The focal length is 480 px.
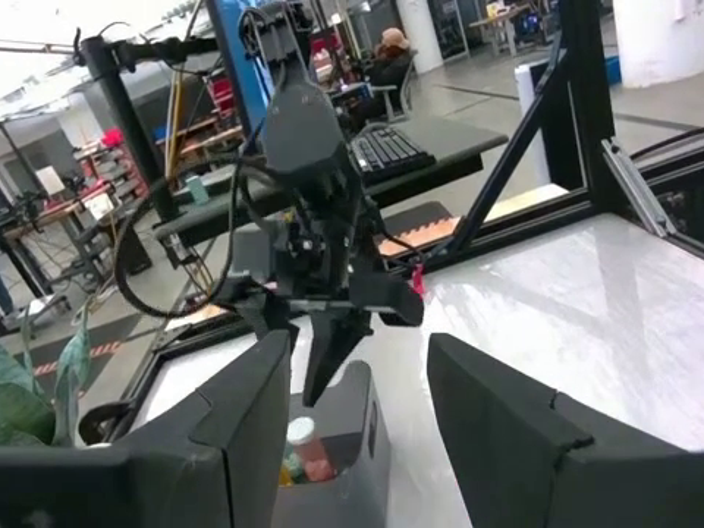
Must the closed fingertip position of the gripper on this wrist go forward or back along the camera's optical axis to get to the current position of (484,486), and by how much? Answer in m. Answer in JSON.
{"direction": "back", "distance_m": 0.030}

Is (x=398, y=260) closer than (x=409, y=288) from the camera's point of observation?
No

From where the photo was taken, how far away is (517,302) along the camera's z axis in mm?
584

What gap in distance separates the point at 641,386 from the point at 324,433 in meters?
0.282

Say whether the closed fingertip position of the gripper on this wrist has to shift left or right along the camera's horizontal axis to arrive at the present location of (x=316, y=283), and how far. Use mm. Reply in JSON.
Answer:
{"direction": "left", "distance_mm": 31}

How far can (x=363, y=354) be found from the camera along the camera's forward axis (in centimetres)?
59.4

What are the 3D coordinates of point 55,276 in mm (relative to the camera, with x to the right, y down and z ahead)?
(-2718, 114, 4134)

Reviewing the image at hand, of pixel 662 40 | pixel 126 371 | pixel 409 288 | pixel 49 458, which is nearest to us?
pixel 49 458

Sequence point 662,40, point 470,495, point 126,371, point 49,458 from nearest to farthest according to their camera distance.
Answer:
point 49,458
point 470,495
point 126,371
point 662,40

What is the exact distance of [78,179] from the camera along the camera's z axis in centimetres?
422.2

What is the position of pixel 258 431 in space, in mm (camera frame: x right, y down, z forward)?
(-14, 26, 72)

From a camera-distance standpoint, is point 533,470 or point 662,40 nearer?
point 533,470

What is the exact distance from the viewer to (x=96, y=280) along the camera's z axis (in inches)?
164.93

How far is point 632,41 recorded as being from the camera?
365.4 centimetres

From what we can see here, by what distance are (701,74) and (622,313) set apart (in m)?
4.209

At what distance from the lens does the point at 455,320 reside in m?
0.595

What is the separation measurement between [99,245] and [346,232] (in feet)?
15.061

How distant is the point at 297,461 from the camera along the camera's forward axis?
42.7 cm

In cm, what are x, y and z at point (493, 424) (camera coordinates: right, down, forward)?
(2.2, 2.5, 7.6)

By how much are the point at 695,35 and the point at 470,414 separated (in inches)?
180.47

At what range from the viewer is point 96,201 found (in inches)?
158.37

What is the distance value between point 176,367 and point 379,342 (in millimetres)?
336

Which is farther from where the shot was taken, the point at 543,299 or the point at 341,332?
the point at 543,299

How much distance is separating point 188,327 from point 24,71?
4.261 metres

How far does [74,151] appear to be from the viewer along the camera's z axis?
418.9cm

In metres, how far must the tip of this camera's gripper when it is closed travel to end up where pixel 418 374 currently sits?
0.435

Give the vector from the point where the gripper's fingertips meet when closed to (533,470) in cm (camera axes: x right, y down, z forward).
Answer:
(2.2, 0.8, -4.4)
